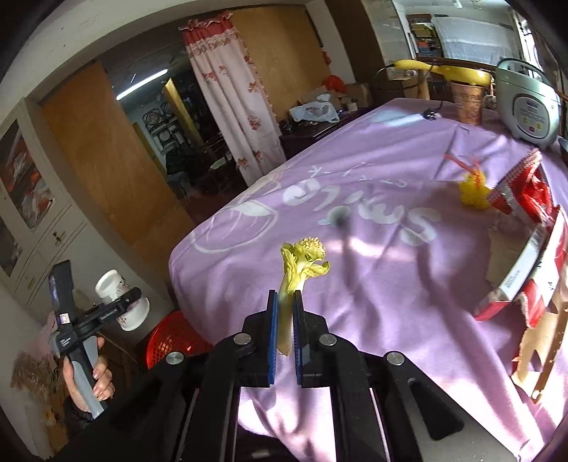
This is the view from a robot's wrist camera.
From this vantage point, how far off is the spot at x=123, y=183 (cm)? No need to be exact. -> Looks like 120 cm.
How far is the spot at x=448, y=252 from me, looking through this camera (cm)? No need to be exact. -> About 18 cm.
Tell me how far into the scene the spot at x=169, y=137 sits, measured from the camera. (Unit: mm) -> That's 4106 mm.
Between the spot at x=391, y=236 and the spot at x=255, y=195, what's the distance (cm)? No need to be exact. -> They're about 24 cm apart.
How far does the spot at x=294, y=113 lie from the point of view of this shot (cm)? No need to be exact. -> Roughly 173 cm from the viewpoint.
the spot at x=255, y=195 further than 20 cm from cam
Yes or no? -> yes
